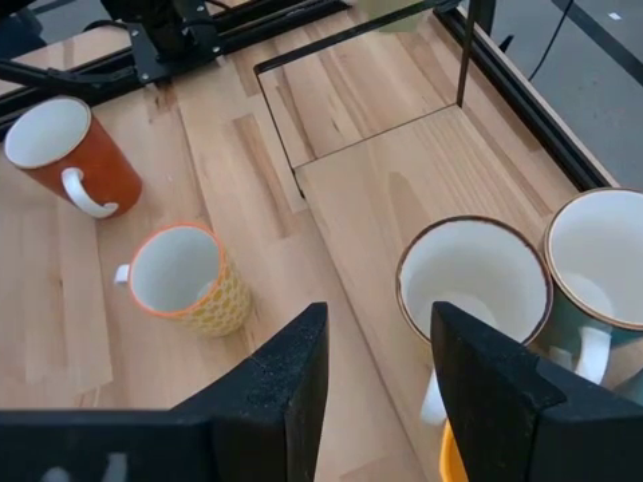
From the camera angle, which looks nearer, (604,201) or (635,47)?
(604,201)

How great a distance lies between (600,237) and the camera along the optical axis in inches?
10.37

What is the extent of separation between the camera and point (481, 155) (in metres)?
0.442

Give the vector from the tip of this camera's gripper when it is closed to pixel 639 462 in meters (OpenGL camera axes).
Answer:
(0.015, -0.002, 0.068)

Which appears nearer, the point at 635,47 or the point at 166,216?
the point at 166,216

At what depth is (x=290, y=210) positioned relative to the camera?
1.665 ft

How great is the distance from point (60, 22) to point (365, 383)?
247.4 cm

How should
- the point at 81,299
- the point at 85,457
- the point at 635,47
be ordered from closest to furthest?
the point at 85,457
the point at 81,299
the point at 635,47

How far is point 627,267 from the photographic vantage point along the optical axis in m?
0.253

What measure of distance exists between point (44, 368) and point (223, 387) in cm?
50.2

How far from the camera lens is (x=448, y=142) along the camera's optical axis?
0.457 meters

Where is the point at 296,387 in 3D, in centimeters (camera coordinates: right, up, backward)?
(-0.4, -2.2, -6.5)

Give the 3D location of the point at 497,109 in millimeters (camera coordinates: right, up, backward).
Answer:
(217, 162, -523)

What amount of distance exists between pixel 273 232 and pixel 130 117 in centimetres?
30.3

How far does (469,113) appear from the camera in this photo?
52.9 cm

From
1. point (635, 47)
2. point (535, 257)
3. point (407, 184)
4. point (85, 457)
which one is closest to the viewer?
point (85, 457)

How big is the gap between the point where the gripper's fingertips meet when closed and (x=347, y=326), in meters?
0.330

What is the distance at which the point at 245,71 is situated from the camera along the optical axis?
0.634 m

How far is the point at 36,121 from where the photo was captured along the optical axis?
483 millimetres

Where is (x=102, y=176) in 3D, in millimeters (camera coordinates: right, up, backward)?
(-239, 71, -486)

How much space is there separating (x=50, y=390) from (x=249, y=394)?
49.4 centimetres

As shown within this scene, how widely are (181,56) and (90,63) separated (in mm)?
152

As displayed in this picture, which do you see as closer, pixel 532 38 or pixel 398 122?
pixel 398 122

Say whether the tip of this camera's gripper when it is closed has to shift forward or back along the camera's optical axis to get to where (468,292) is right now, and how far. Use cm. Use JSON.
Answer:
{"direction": "forward", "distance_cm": 15.8}

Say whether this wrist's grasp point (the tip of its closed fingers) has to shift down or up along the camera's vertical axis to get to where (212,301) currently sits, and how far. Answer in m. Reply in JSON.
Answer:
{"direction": "down", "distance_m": 0.032}

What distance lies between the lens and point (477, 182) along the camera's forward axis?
42.7 cm

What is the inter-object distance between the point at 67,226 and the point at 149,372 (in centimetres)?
23.4
